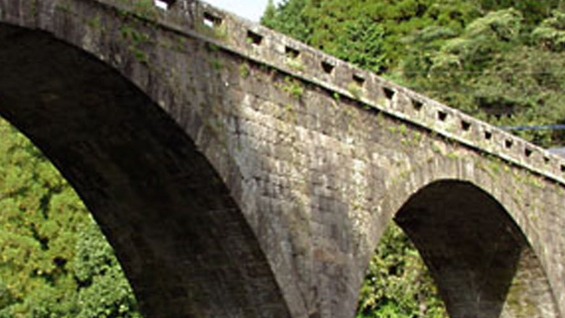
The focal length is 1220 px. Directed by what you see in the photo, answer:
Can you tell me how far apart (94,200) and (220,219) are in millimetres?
1948

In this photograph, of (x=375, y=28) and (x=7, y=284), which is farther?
(x=375, y=28)

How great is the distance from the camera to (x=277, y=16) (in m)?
55.2

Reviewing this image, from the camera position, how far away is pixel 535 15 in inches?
1905

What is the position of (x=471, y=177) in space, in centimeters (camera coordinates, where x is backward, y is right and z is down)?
(-2150, 327, 32)

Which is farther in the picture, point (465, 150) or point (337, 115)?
point (465, 150)

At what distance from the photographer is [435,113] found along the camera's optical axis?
820 inches

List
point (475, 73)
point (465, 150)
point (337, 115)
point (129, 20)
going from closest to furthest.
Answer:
1. point (129, 20)
2. point (337, 115)
3. point (465, 150)
4. point (475, 73)

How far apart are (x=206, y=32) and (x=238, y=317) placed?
4060mm

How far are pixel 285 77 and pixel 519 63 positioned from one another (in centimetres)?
2916

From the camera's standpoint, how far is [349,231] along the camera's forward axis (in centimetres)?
1794

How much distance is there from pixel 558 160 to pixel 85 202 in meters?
11.9

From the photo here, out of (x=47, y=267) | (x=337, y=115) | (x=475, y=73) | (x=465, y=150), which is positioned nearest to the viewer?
(x=337, y=115)

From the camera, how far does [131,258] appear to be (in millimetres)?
17354

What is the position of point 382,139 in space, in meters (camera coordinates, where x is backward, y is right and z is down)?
(-19.09, 1.53, -0.30)

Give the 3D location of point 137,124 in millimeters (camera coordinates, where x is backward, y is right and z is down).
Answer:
(-15270, -1831, -433)

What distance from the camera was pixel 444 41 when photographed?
48.3 meters

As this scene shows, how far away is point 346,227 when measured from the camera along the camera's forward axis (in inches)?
705

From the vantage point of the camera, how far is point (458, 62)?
45.7m

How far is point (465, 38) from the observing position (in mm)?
46061

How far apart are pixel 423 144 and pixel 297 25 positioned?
112 ft

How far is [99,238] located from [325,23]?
2291cm

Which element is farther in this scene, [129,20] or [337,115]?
[337,115]
